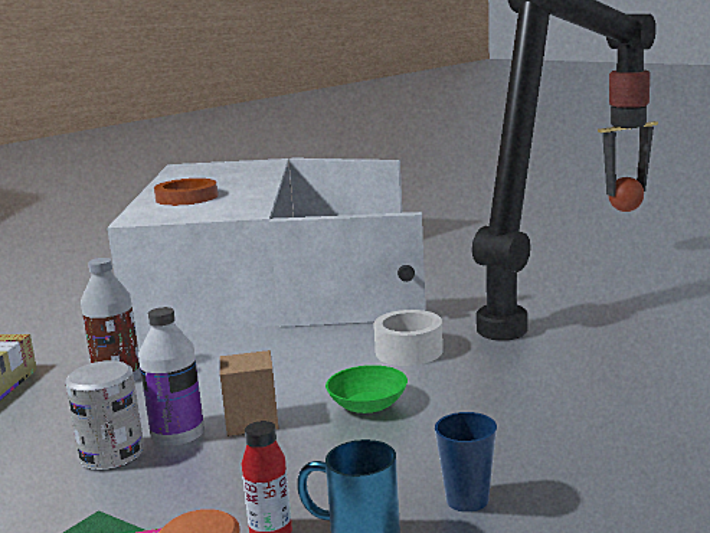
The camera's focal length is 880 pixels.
What distance separates the bottle at [170, 382] from the camera (feet)? Round it. Digits only.
=> 4
Figure out whether the box at [248, 391] or the spot at [126, 350] is nearer the camera.
=> box at [248, 391]
In terms of distance from the camera, does the spot at [38, 360] exceed the spot at [275, 477]?
=> yes
By what amount is the spot at [28, 179] deeper than the spot at [255, 162] (feet)? Round it. Digits only.
=> 3
Please give distance of the spot at [28, 179] from the bottle at [170, 382]. I need it in feet. Round it. Digits only.
=> 6
Check whether the distance from the camera to the spot at [579, 150] is below 3.8 ft.
=> no
Say the depth of the spot at [399, 267]. I need it in feet. Round it. Digits only.
=> 5
what is distance between the box at [248, 391] and the spot at [579, 150]
I need it in feet. Round it. Digits only.
=> 6
